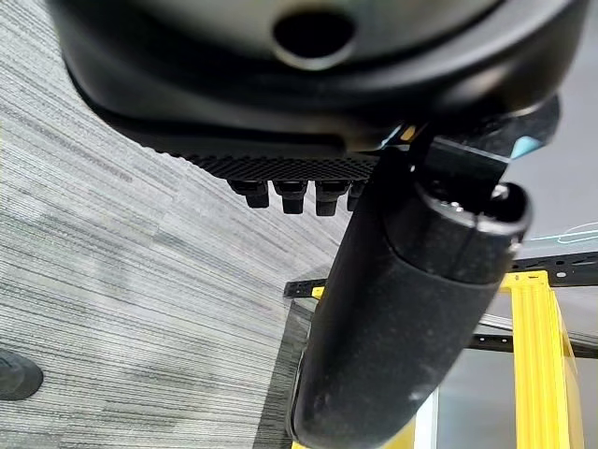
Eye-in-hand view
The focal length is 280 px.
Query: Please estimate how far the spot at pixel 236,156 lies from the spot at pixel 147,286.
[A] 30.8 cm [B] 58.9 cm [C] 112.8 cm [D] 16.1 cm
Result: [B] 58.9 cm
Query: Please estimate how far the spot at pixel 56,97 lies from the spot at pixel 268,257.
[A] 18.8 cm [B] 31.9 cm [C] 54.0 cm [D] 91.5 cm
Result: [C] 54.0 cm
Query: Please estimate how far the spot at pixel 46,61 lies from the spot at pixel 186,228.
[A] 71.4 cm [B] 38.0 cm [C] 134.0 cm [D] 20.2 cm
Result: [B] 38.0 cm
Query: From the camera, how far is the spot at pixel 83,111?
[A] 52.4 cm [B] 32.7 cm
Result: [A] 52.4 cm
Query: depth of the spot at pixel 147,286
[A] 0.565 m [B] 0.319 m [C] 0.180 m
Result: [A] 0.565 m
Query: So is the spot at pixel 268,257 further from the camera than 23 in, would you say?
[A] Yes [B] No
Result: [A] Yes
